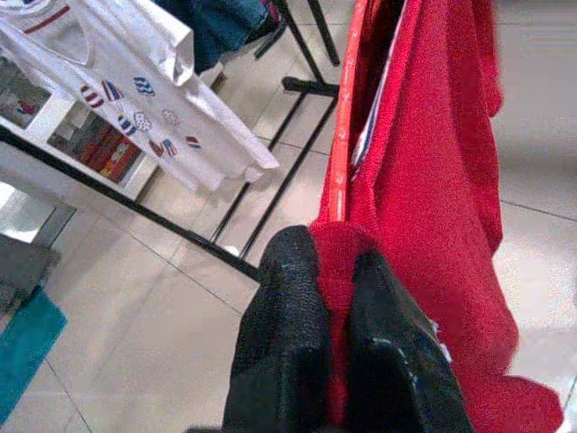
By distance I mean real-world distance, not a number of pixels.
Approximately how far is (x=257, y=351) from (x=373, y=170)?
2.25 inches

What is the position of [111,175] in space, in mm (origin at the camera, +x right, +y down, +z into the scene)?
(-655, -149, 1320)

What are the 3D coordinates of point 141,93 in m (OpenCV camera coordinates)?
(-0.309, -0.254, 0.750)

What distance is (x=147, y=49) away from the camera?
0.65 meters

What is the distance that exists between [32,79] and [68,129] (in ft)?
1.63

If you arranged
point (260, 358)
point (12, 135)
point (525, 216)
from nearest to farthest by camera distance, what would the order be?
point (260, 358) < point (12, 135) < point (525, 216)

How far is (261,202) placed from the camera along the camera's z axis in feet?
3.76

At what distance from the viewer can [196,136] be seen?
2.794 feet

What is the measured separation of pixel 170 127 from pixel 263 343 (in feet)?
2.78

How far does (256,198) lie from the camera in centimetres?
116.0

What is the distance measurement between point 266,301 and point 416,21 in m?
0.11

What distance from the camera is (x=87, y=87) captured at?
0.73m

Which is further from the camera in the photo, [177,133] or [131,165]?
[131,165]

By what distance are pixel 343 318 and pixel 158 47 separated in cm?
70.6

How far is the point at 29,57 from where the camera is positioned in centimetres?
66.1

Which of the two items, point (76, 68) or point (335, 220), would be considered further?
point (76, 68)

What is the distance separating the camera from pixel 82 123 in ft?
3.91

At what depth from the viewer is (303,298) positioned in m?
0.06

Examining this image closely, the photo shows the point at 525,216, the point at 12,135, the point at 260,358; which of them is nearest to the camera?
the point at 260,358

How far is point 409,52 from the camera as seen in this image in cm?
12.6

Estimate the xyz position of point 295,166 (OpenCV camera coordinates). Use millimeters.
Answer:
(10, -156, 1141)

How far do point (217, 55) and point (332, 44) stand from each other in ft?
1.67
